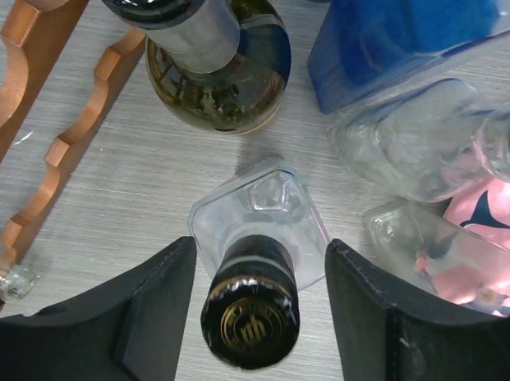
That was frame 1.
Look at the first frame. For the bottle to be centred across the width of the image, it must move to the left.
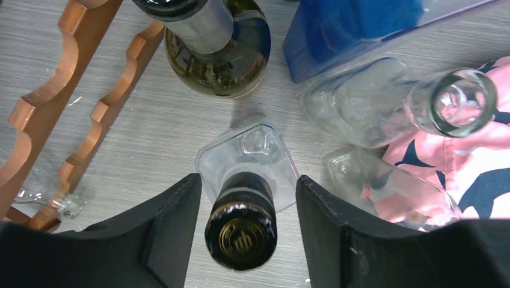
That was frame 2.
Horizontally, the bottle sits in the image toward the right.
